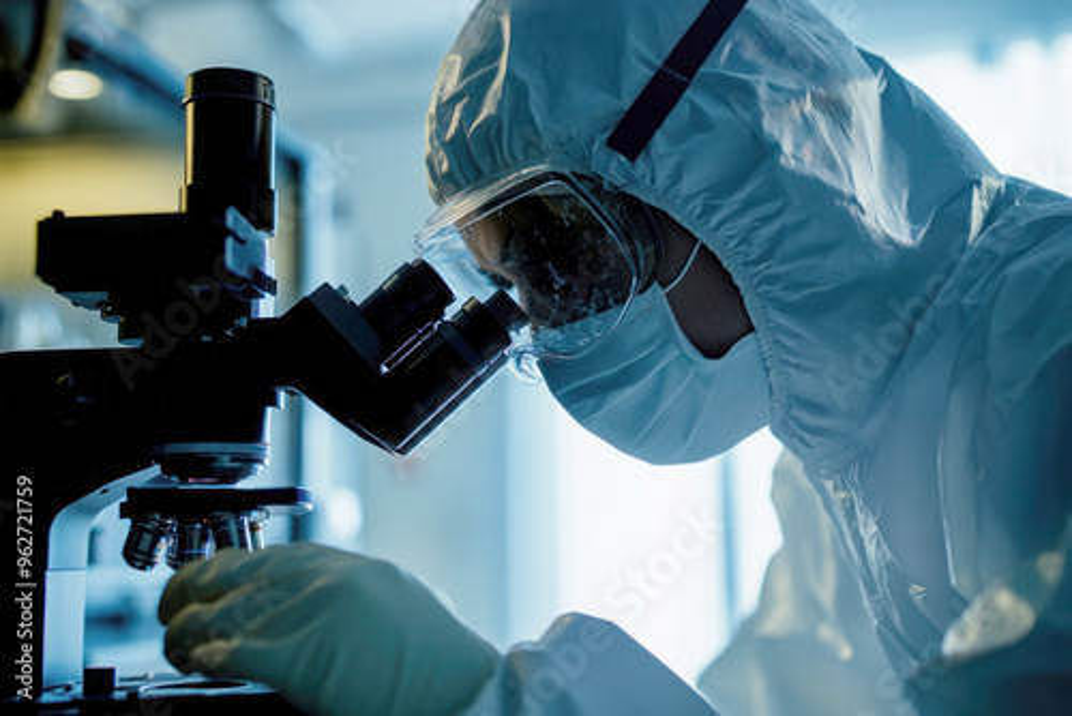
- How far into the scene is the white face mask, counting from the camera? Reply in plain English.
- Approximately 76.4 centimetres.
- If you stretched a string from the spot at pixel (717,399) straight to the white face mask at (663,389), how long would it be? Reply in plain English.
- Roughly 3.0 centimetres.
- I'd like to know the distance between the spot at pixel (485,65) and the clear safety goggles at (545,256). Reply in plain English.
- Straight line: 9.8 centimetres.
